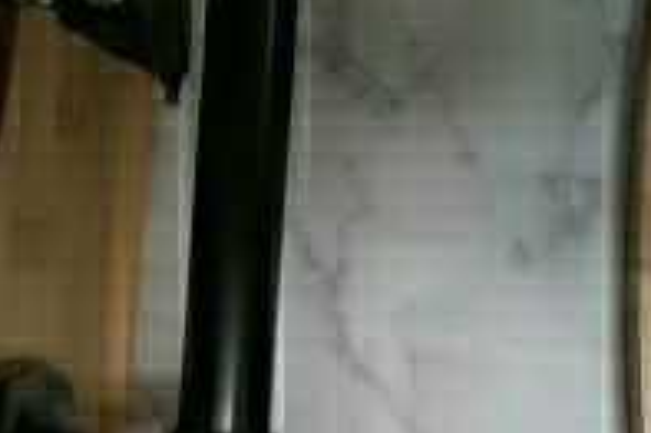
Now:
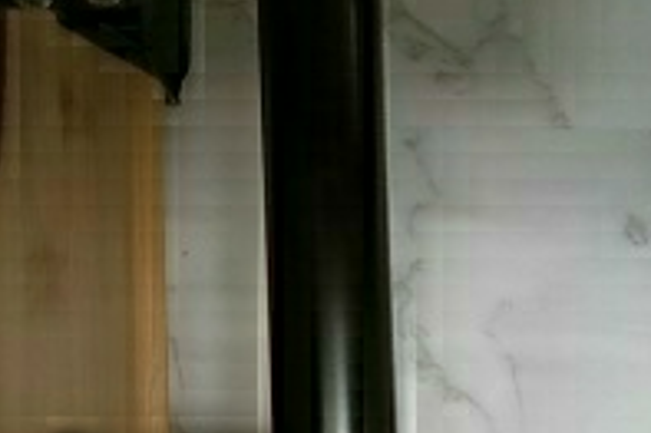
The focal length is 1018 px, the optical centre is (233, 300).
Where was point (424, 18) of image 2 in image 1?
[369, 66]
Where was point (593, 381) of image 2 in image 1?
[475, 374]
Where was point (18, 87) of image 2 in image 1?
[16, 94]
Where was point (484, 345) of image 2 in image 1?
[390, 337]
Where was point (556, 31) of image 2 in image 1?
[474, 86]
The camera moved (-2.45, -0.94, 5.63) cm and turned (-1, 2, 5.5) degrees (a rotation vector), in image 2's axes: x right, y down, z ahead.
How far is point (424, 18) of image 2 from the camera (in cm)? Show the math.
Match in image 1: (369, 66)
Lens distortion: small
Without the rotation = (369, 66) rotated by (1, -2, -5.5) degrees = (310, 38)
Parallax in x = 310 - 424 = -114 px
Pixels from centre = 310 - 233 = 77 px
Depth = (focal length * move right - pixels from centre * move ahead) / parallax = (1018 * (-2.45) - 77 * 5.63) / (-114) = (-2494.1 - 433.51) / (-114) = -2927.61 / (-114) = 25.7 cm
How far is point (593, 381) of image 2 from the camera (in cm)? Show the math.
Match in image 1: (475, 374)
Lens distortion: small
Without the rotation = (475, 374) rotated by (1, -2, -5.5) degrees = (443, 334)
Parallax in x = 443 - 593 = -150 px
Pixels from centre = 443 - 233 = 210 px
Depth = (focal length * move right - pixels from centre * move ahead) / parallax = (1018 * (-2.45) - 210 * 5.63) / (-150) = (-2494.1 - 1182.3) / (-150) = -3676.4 / (-150) = 24.5 cm
